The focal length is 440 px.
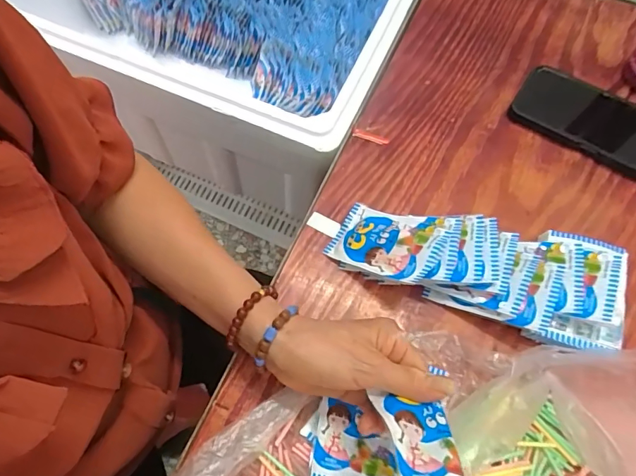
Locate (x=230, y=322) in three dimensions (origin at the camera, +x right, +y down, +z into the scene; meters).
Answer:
(-0.068, 0.064, 0.328)

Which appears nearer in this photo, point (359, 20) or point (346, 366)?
point (346, 366)

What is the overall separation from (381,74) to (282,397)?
15.34 inches

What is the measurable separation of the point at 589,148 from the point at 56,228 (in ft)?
1.677

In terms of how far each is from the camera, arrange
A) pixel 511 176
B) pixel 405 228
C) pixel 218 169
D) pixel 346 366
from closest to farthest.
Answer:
pixel 346 366 < pixel 405 228 < pixel 511 176 < pixel 218 169

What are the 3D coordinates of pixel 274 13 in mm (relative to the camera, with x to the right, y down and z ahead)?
(-71, -356, 697)

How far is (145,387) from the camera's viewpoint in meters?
0.398

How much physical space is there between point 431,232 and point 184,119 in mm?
335

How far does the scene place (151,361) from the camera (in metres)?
0.419

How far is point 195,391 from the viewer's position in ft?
2.127

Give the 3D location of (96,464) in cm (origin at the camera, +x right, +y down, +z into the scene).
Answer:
(-19.6, 20.0, 36.5)

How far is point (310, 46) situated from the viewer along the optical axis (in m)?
0.684

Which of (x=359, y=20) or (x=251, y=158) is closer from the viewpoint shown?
(x=251, y=158)

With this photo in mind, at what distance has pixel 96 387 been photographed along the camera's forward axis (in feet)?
1.022

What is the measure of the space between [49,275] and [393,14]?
1.649 feet

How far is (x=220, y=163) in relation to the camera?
612 mm

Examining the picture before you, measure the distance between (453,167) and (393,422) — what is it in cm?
29.3

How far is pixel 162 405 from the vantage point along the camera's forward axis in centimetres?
40.7

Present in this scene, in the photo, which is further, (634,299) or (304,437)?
(634,299)

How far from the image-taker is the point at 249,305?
0.319 metres

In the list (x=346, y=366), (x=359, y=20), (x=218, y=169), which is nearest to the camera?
(x=346, y=366)

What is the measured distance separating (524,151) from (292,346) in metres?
0.351

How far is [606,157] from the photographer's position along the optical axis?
491 mm
